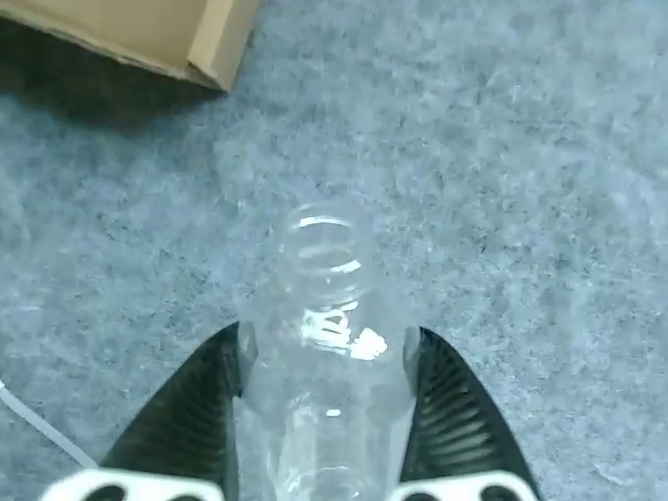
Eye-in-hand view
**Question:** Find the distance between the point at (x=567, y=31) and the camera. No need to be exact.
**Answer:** Its depth is about 15 cm.

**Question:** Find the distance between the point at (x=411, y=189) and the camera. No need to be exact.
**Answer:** Its depth is about 16 cm.

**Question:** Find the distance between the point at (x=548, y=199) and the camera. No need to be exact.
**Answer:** Its depth is about 16 cm.

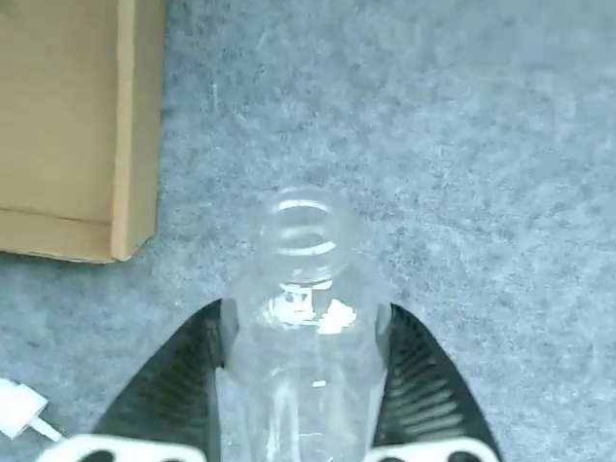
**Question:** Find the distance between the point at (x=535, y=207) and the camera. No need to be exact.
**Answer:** Its depth is about 21 cm.

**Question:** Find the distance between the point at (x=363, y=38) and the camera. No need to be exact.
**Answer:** Its depth is about 19 cm.

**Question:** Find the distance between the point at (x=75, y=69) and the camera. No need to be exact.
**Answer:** Its depth is about 19 cm.

